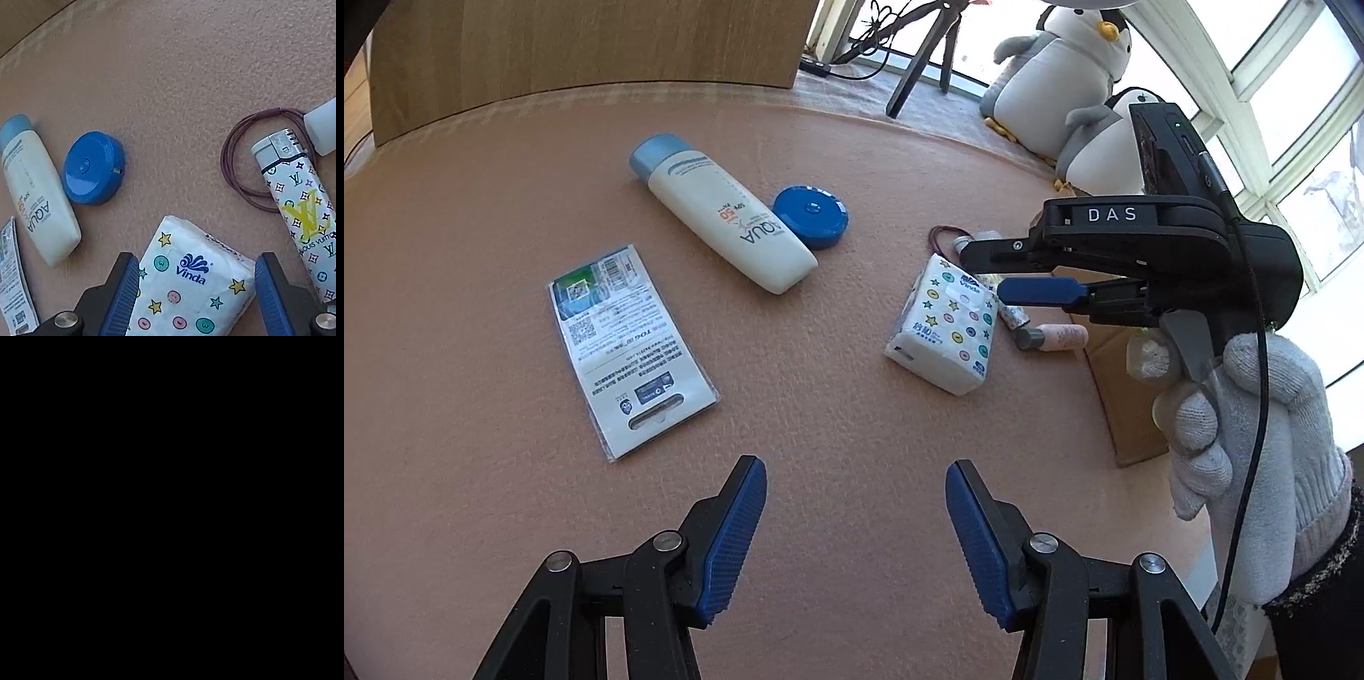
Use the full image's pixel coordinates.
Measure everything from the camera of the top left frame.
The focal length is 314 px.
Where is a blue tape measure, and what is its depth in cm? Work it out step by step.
Position in the image: (93, 168)
Opposite edges: (83, 204), (104, 132)
Span in pixels = sqrt((104 - 83)**2 + (204 - 132)**2) = 75 px
True span ~ 4.9 cm
Distance = focal length * true span / span in pixels = 314 * 4.9 / 75 = 20.5 cm
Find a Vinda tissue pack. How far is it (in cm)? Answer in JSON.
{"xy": [189, 310], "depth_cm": 12.8}
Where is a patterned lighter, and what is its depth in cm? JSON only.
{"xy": [311, 218], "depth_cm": 12.9}
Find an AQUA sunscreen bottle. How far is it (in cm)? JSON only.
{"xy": [37, 188], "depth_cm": 20.2}
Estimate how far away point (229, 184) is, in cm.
15.9
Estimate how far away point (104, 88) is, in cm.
22.5
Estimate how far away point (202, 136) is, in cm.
17.5
